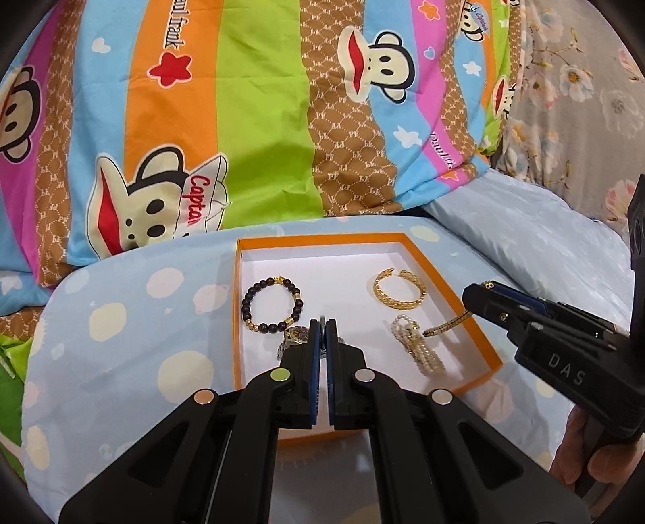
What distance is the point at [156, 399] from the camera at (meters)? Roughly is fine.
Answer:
Depth: 0.13m.
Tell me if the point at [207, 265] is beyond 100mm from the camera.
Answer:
Yes
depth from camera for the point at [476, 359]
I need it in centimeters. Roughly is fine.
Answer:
19cm.
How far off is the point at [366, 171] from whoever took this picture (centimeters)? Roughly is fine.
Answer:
Roughly 38cm from the viewpoint.
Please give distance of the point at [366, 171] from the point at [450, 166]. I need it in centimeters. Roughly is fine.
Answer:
They're about 24cm apart.
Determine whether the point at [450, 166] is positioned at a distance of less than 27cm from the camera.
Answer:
No
